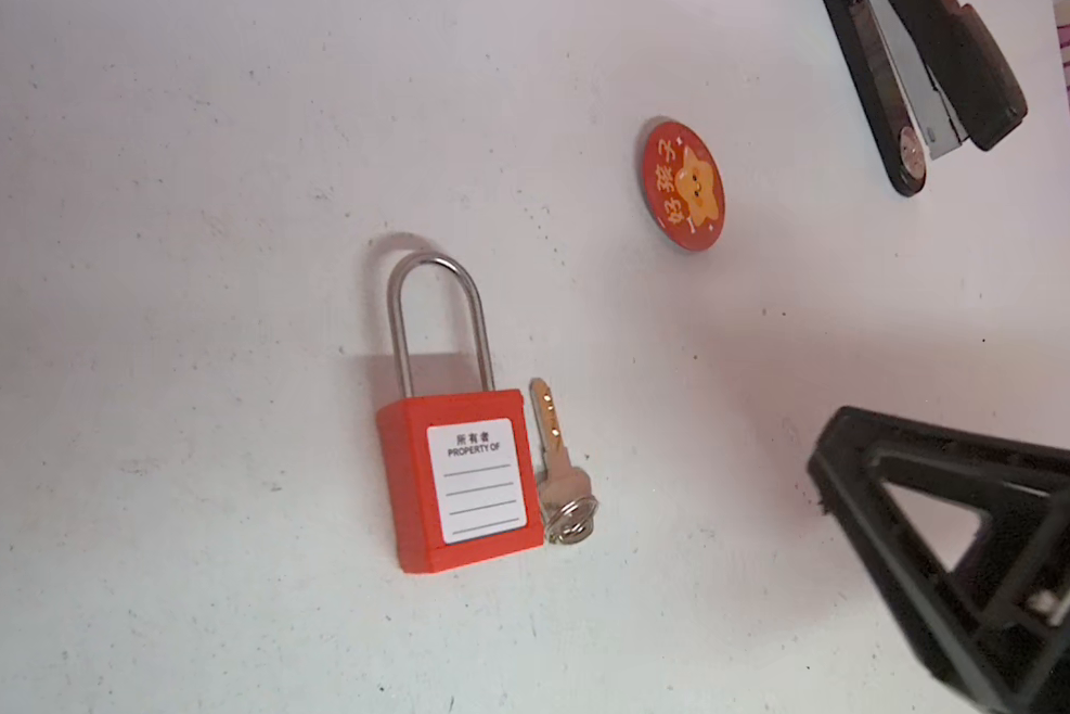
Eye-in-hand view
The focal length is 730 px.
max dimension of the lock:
91 mm.
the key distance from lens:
248 mm.
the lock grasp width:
41 mm.
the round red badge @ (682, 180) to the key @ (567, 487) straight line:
132 mm.
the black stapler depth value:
391 mm.
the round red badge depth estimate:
296 mm.
